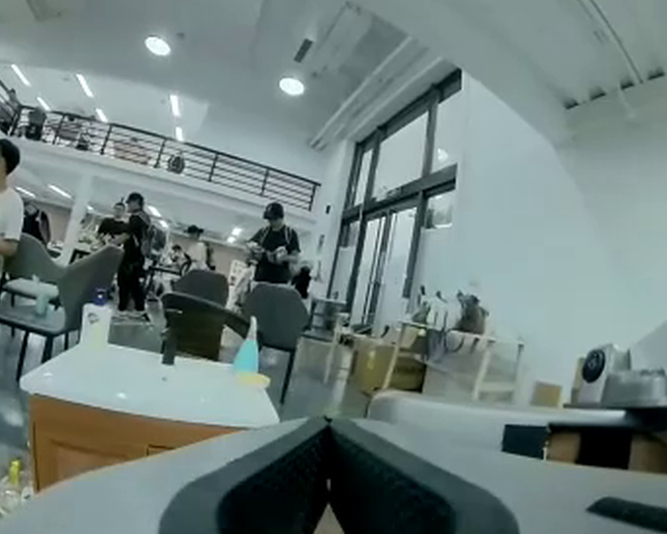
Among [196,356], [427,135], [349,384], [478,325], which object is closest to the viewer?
[196,356]

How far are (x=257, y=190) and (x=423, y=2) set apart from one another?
583.7cm

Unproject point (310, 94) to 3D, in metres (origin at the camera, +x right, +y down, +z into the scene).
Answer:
(-0.518, -3.952, 6.167)

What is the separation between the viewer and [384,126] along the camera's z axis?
18.518 ft

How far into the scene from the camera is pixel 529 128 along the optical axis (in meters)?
2.322

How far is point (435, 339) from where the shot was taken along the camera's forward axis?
2002mm

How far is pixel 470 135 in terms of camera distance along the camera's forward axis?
3018mm

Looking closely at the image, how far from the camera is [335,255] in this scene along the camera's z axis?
20.380ft

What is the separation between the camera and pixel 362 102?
17.788ft

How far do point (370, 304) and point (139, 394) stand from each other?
13.856 ft

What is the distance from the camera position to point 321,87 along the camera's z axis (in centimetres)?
589.0

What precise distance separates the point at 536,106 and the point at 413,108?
3.511 metres

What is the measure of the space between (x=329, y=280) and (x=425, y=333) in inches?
160.47

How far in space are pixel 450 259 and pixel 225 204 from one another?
505.7 centimetres

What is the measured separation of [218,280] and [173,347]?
4.477 feet

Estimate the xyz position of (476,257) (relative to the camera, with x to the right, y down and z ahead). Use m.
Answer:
(1.384, -0.096, 2.703)

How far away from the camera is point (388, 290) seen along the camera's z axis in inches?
172.60

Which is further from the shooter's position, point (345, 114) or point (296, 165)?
point (296, 165)

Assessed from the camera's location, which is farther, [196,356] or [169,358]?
[196,356]

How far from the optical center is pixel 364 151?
20.409ft

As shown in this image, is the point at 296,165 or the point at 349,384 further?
the point at 296,165

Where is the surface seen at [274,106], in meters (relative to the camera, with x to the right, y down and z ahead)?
(-1.417, -3.942, 6.608)

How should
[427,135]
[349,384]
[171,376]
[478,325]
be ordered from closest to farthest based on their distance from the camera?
[171,376]
[478,325]
[349,384]
[427,135]
